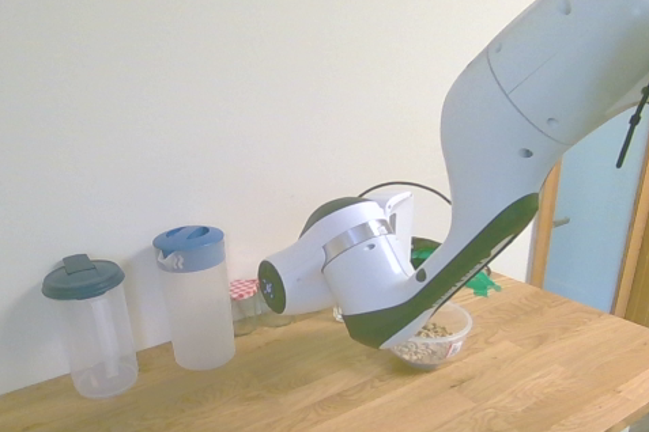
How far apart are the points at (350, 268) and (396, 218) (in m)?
0.205
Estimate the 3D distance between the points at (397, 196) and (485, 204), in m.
0.289
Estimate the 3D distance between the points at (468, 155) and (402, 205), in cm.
30.8
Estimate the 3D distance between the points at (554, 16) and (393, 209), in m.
0.381
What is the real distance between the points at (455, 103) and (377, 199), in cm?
29.3
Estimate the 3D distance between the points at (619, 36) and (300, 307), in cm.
40.8
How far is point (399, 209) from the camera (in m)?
0.761
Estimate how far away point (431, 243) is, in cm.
84.4
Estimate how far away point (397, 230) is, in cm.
77.0
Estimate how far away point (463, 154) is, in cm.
45.8
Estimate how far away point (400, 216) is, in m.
0.766
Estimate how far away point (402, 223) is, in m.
0.772
